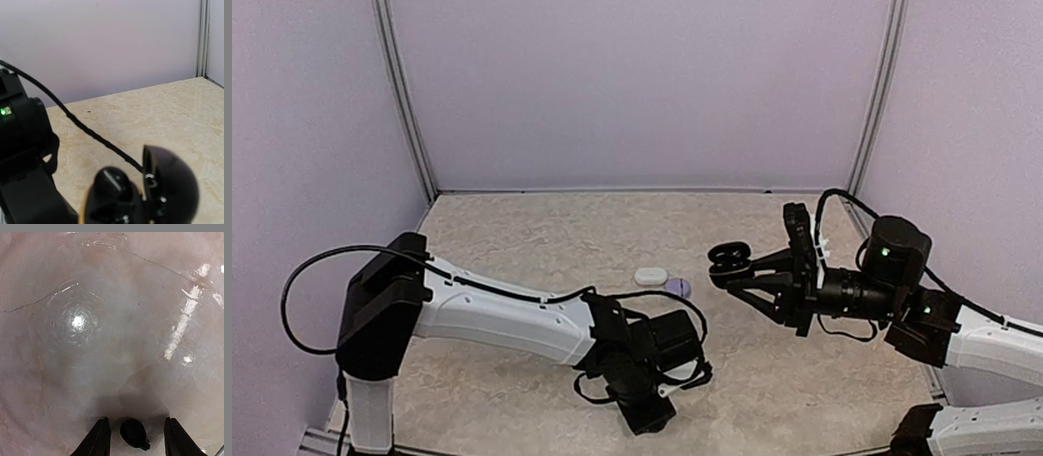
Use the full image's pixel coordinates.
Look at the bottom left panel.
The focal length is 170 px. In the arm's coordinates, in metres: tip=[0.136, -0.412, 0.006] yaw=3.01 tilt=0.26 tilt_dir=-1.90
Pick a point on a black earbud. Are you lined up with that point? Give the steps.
Black earbud: at (133, 432)
Spot straight below the gripper: (136, 425)
Offset right in the image ≈ -0.003 m
Offset up in the image ≈ -0.003 m
Image right, in the arm's axes = (cos(yaw), sin(yaw)) = (cos(3.01), sin(3.01)) = (-0.991, 0.131)
Image up, in the arm's axes = (-sin(yaw), cos(yaw)) = (-0.131, -0.991)
Move = offset right × image right + offset up × image up = -0.003 × (-0.991, 0.131) + (-0.003) × (-0.131, -0.991) = (0.003, 0.003) m
New position = tip + move = (0.136, -0.412) + (0.003, 0.003) = (0.139, -0.409) m
Length of the move = √(0.003² + 0.003²) = 0.004 m
Lined up (within 0.02 m)? 0.004 < 0.02, so yes
